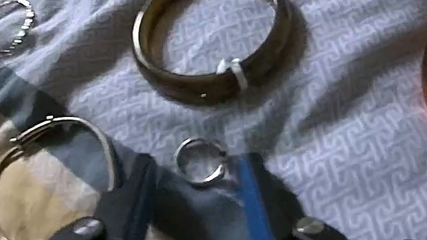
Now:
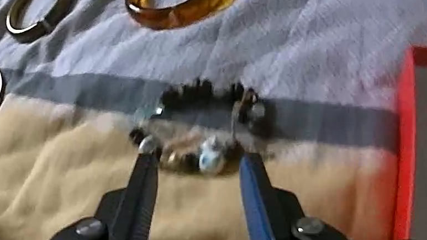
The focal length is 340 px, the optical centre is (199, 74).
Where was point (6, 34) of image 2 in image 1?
[127, 63]
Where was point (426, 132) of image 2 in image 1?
out of view
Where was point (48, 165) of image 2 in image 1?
out of view
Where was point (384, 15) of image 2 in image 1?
out of view
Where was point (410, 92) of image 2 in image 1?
out of view
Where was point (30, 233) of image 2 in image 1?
out of view
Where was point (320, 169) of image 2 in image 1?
out of view
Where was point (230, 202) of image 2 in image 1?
out of view
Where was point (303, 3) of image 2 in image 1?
out of view
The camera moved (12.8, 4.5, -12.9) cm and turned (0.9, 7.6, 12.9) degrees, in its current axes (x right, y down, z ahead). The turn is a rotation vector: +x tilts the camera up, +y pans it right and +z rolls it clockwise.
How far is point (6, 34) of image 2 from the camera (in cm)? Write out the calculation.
Match in image 1: (127, 63)
Lens distortion: too large to triangulate
Estimated depth: about 28.4 cm
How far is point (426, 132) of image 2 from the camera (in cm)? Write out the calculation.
Match in image 1: out of view, so can't triangulate
Estimated depth: about 14.9 cm
